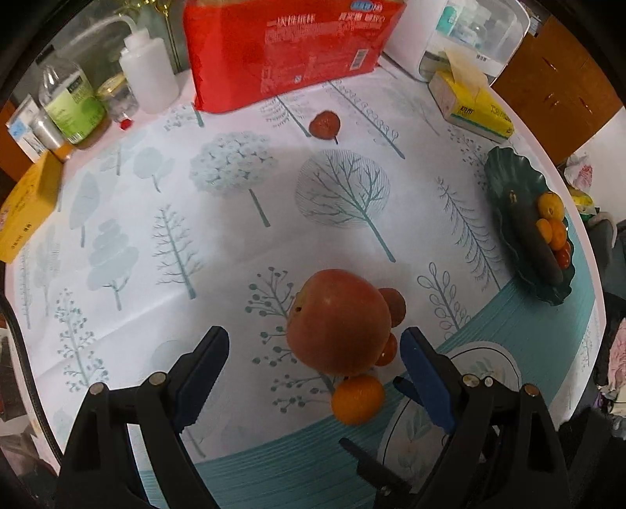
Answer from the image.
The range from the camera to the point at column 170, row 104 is 9.2 in.
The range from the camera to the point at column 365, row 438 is 6.3 in.
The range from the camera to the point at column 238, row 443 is 5.9 in.
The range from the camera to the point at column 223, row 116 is 9.1 in.
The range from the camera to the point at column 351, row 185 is 8.6 in.
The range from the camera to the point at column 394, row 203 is 8.6 in.
